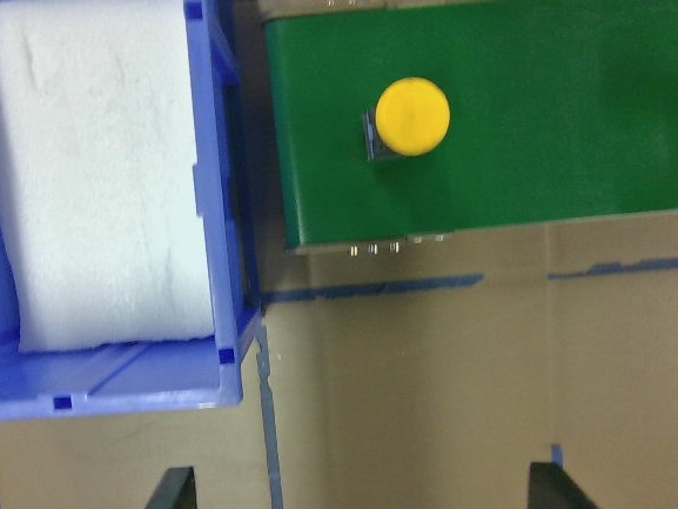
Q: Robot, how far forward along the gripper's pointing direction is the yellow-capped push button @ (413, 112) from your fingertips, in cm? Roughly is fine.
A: I'd say 18 centimeters.
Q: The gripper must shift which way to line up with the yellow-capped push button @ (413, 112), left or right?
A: Right.
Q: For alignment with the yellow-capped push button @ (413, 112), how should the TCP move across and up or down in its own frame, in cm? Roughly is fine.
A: It's 5 centimeters right and 14 centimeters up.
